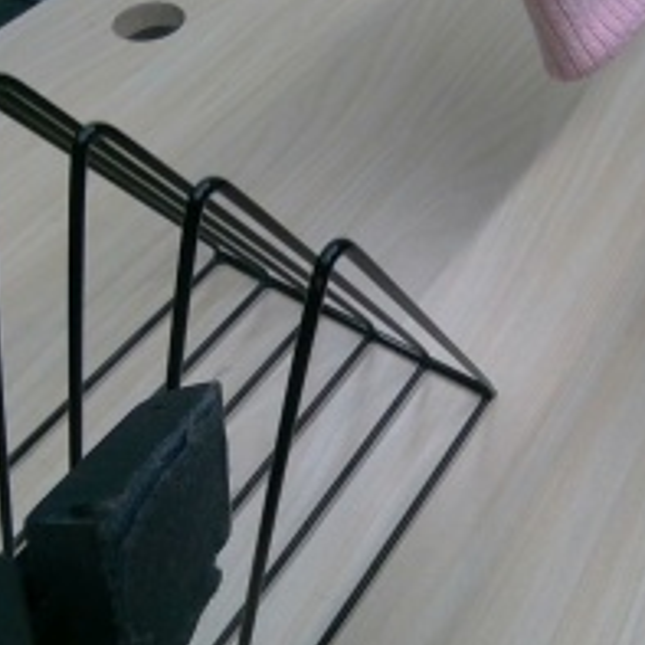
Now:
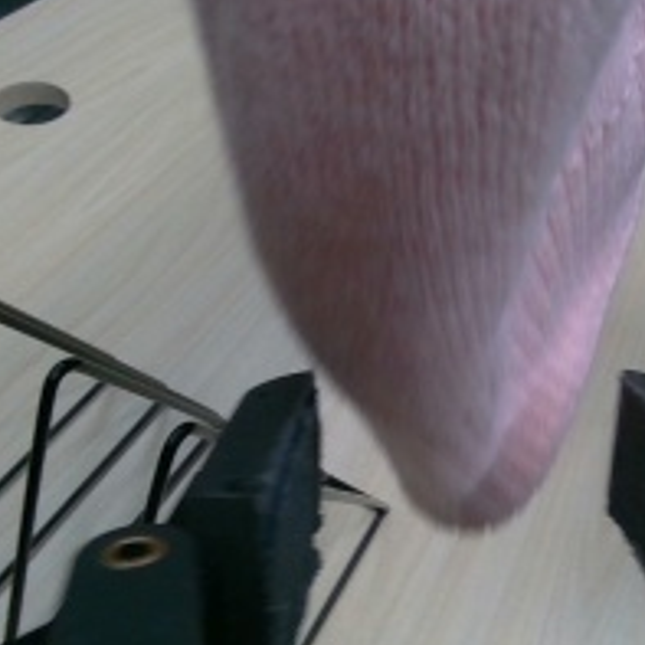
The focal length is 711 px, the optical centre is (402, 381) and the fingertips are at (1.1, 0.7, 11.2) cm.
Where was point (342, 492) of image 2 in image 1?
[444, 376]
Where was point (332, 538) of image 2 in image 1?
[427, 431]
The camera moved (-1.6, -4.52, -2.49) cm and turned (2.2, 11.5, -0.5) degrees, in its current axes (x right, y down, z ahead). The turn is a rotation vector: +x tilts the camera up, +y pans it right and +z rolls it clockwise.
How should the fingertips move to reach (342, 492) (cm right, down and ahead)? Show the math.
Match in image 1: (444, 376)
Lens distortion: small
Without the rotation = (444, 376) rotated by (-2.2, -11.5, 0.5) degrees = (300, 403)
Disparity in y = 403 − 492 = -89 px
Pixels from centre = 403 − 381 = 22 px
Depth = (focal length × move down − pixels from centre × move ahead) ÷ disparity = (711 × (-4.52) − 22 × (-2.49)) ÷ (-89) = (-3213.72 − (-54.78)) ÷ (-89) = -3158.94 ÷ (-89) = 35.5 cm
Right of the camera = (x − centre x) × depth ÷ focal length = (342 − 402) × 35.5 ÷ 711 = -3.0 cm
Down from the camera = (y − centre y) × depth ÷ focal length = (492 − 381) × 35.5 ÷ 711 = 5.5 cm
Offset = (right, down, depth) − fingertips = (-3.0, 5.5, 35.5) − (1.1, 0.7, 11.2) = (-4.1, 4.8, 24.3) cm
Between the fingers? no
